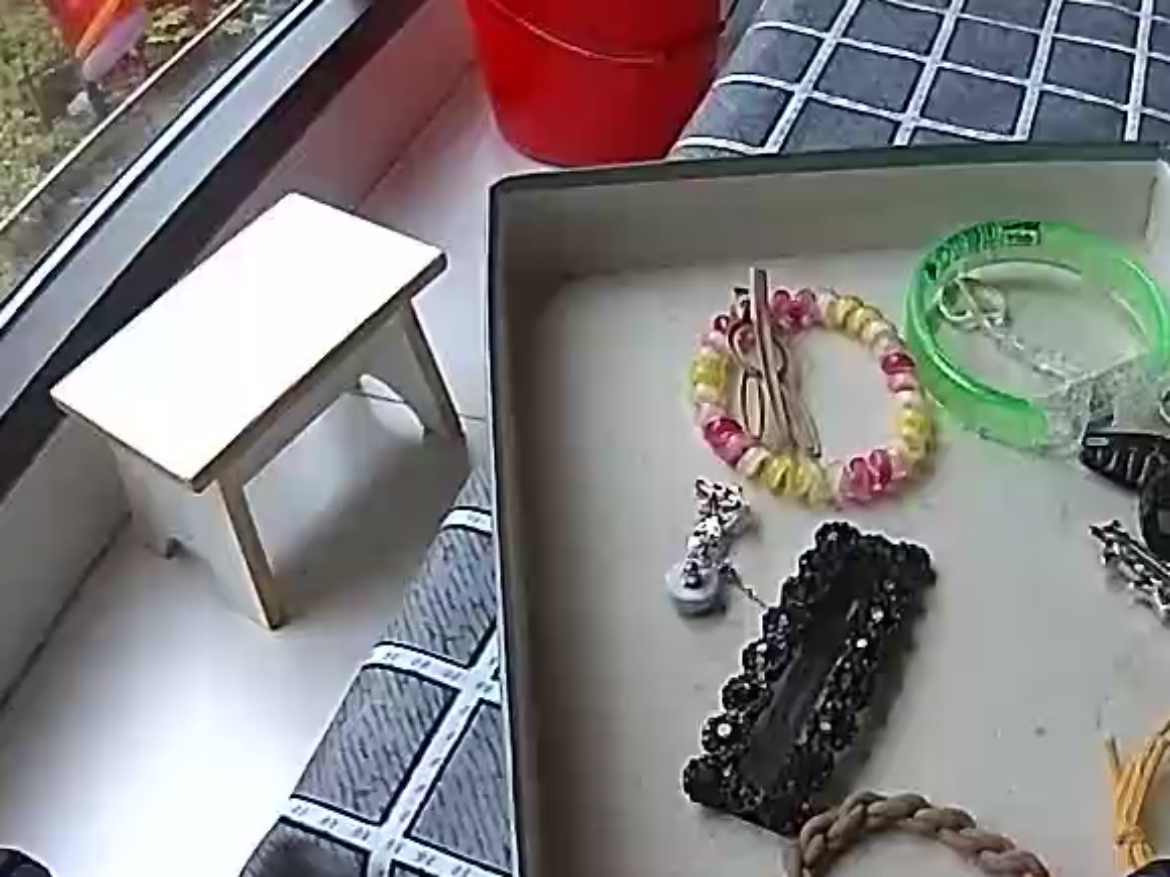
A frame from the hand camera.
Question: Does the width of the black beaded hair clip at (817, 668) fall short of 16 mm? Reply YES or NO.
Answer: NO

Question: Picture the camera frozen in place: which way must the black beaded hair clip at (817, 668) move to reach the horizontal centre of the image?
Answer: left

